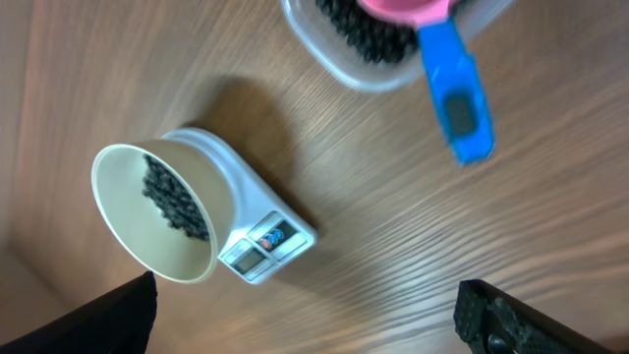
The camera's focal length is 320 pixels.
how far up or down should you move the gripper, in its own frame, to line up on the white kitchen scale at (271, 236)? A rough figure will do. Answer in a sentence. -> Go 6 in down.
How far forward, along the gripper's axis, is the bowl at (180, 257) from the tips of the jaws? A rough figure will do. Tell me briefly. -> 10 in from the fingertips.
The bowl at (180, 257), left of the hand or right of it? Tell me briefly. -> left
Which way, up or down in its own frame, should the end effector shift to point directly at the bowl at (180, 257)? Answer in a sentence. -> You'd move down.
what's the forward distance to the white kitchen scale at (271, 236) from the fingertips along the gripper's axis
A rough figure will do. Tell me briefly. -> 10 in ahead.
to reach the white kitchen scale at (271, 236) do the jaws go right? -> No
